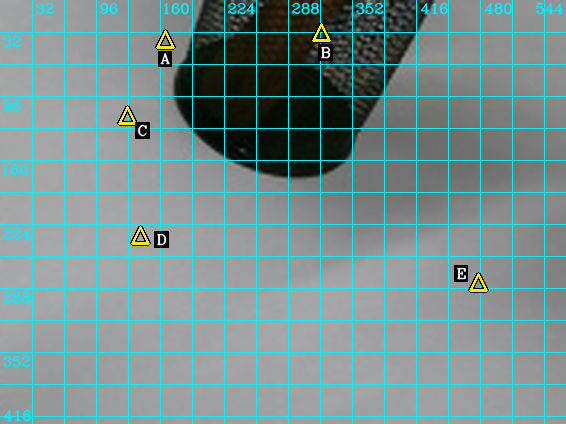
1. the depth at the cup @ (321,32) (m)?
The distance from the camera to the cup @ (321,32) is 0.23 meters.
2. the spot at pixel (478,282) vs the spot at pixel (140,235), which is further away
Of the pair the spot at pixel (478,282) and the spot at pixel (140,235), the one farther out is the spot at pixel (478,282).
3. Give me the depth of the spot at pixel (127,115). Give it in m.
From the lens, the spot at pixel (127,115) is about 0.27 meters away.
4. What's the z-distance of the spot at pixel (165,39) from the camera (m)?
The image puts the spot at pixel (165,39) at a depth of 0.31 meters.
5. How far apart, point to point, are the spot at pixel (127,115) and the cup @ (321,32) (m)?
A straight line from the spot at pixel (127,115) to the cup @ (321,32) would be 0.09 meters long.
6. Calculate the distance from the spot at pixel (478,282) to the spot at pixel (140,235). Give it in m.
Taking depth into account, the spot at pixel (478,282) and the spot at pixel (140,235) are 0.14 meters apart.
